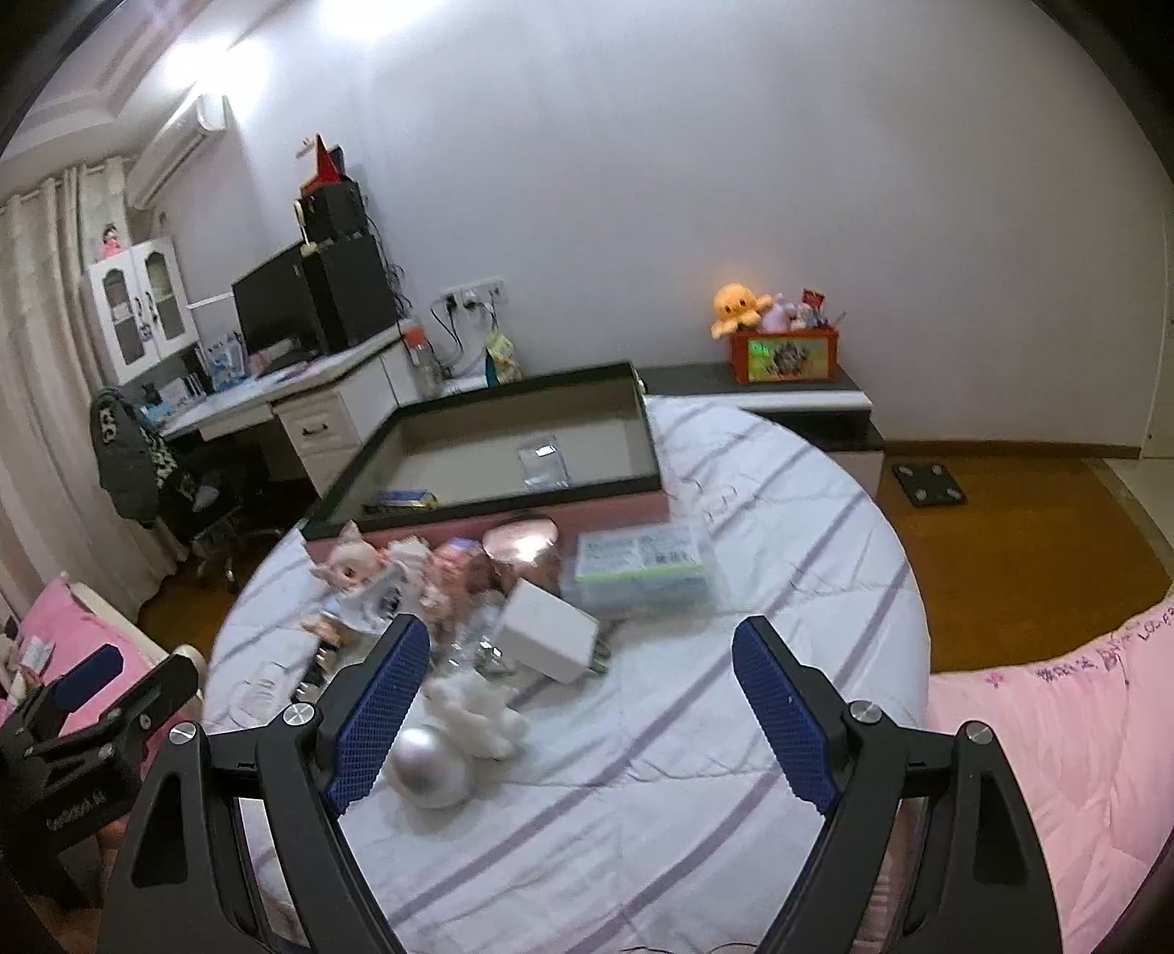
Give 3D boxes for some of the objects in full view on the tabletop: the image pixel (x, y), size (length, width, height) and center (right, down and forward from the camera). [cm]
white plush toy: [474, 712]; [3.8, 3.8, 4.3]; [-4.8, 11.2, 18.7] cm
white box: [537, 629]; [4.2, 3.7, 3.9]; [-1.8, 8.4, 22.6] cm

